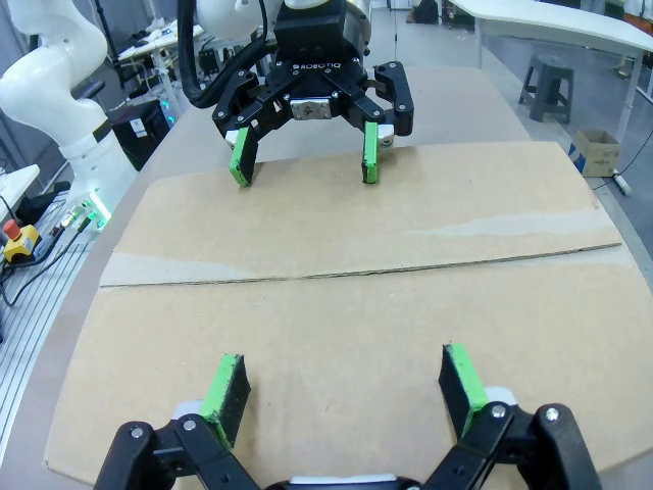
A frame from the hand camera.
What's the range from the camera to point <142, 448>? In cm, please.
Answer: Roughly 8.6 centimetres.
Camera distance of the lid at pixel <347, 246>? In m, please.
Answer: Roughly 0.211 metres.
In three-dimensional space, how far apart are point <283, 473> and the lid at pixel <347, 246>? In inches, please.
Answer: Roughly 5.0 inches.
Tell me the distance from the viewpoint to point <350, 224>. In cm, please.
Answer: Roughly 22.3 centimetres.
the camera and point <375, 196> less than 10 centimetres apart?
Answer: Nope.
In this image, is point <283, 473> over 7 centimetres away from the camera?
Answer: Yep.
